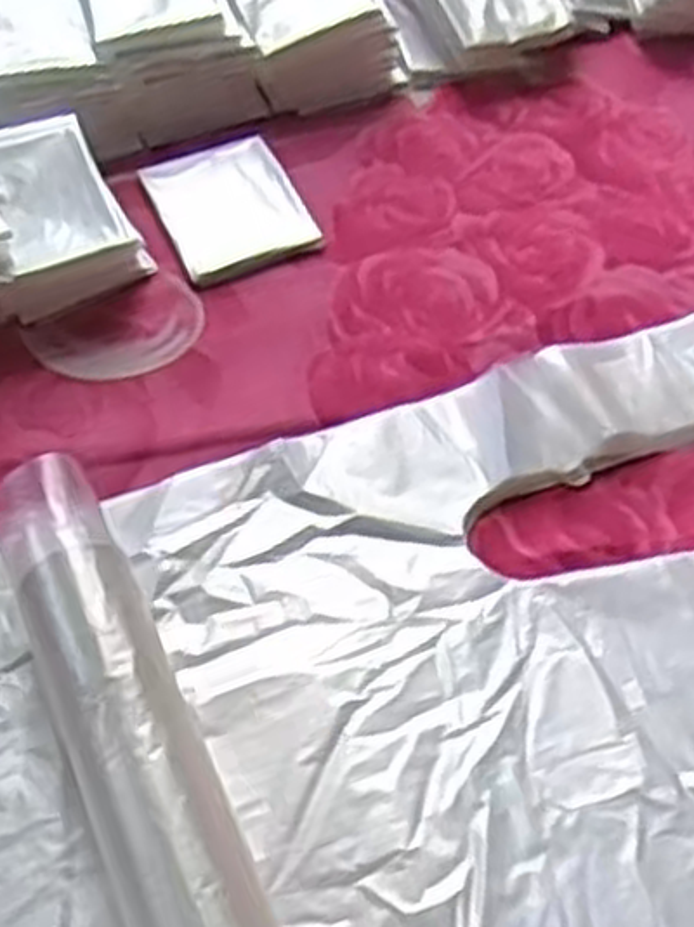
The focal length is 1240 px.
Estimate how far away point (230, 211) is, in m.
0.57
